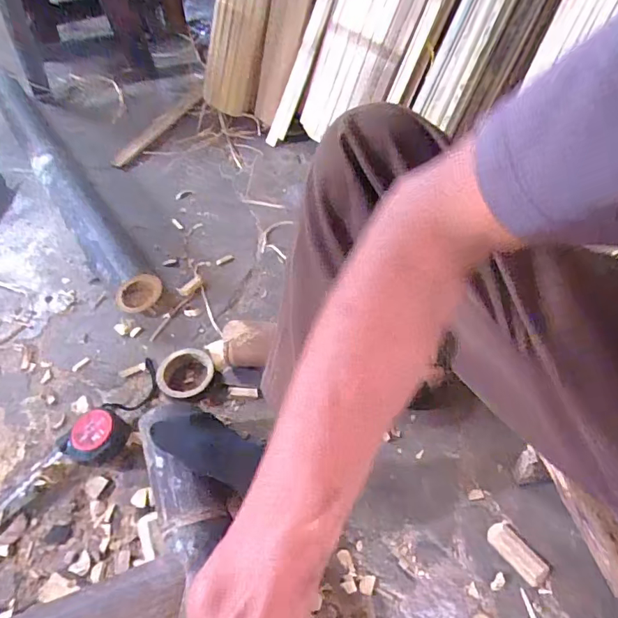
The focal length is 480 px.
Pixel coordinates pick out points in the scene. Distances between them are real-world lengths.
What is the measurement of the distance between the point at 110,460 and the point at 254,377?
225 mm

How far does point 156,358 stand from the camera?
0.781 m

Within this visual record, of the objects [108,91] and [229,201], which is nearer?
[229,201]

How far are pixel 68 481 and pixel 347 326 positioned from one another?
57.0 cm

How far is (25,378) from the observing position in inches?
29.72

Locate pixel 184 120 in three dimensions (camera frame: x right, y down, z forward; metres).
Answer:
(-0.303, -0.459, 1.171)

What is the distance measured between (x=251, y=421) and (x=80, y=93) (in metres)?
1.174

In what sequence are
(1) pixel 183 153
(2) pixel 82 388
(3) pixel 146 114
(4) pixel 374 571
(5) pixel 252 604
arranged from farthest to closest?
(3) pixel 146 114
(1) pixel 183 153
(2) pixel 82 388
(4) pixel 374 571
(5) pixel 252 604

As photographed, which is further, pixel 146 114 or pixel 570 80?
pixel 146 114

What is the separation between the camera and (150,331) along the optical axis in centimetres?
80.2

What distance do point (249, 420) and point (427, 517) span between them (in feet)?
0.873

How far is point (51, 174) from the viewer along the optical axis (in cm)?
95.8

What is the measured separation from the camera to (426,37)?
90.4 cm

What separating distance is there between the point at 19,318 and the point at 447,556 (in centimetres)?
76.4

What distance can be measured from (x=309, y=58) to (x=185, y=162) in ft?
1.159

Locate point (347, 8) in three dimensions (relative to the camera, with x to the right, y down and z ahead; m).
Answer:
(0.071, -0.561, 0.900)

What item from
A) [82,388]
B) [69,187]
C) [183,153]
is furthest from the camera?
[183,153]

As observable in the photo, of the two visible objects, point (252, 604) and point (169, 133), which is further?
point (169, 133)

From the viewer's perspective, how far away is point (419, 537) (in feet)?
1.896

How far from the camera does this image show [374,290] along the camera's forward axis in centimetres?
24.9

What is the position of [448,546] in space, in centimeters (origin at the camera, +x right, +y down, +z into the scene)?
(16.5, 28.1, 56.9)

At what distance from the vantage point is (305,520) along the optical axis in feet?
0.699

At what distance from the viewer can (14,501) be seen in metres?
0.625
